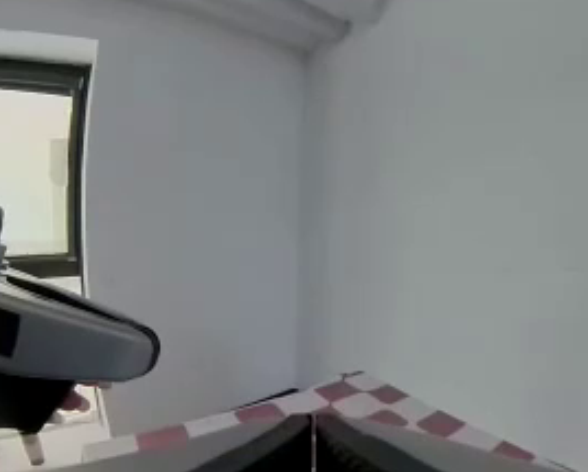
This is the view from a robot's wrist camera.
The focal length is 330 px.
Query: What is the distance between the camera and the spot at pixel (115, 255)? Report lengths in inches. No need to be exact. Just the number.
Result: 48
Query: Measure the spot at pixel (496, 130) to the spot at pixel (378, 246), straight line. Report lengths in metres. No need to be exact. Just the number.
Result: 0.64
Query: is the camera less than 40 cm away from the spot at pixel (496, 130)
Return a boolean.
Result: false
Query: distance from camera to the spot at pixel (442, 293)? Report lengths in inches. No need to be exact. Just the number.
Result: 44
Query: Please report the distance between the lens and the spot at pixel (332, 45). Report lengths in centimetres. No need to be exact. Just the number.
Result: 154
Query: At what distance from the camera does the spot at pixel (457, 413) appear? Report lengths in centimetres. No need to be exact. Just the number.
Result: 104
